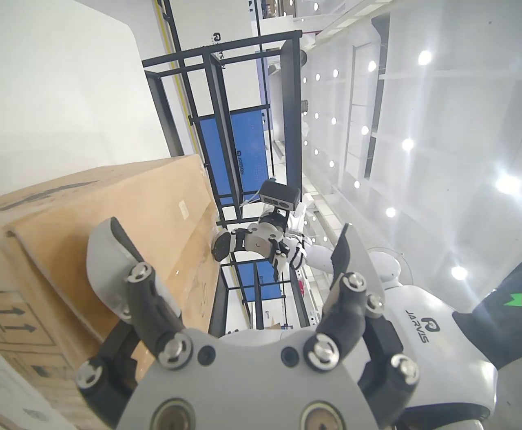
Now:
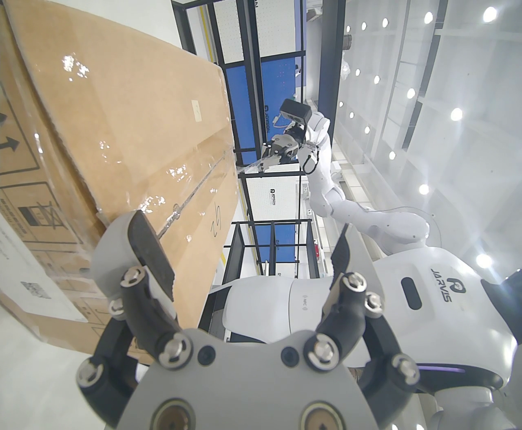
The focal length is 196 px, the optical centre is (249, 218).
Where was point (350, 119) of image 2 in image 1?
[316, 156]
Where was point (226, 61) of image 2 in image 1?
[199, 114]
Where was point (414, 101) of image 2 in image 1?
[368, 136]
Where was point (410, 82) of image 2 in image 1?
[363, 121]
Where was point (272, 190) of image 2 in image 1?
hidden
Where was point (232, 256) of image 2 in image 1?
[216, 302]
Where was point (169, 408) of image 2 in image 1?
on the gripper
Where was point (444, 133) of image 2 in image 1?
[399, 161]
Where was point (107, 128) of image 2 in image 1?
hidden
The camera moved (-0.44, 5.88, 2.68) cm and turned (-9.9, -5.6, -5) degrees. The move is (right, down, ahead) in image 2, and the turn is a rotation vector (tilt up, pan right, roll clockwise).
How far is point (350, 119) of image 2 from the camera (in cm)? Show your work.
Match in image 1: (316, 156)
Lens distortion: small
Without the rotation = (316, 156) rotated by (9.9, 5.6, 5) degrees = (352, 120)
Shift in x = 352 - 350 = 2 px, too small to triangulate
Depth by eye ≈ 571.7 cm
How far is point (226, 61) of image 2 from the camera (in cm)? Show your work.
Match in image 1: (199, 114)
Lens distortion: too large to triangulate
Depth by eye ≈ 238.7 cm
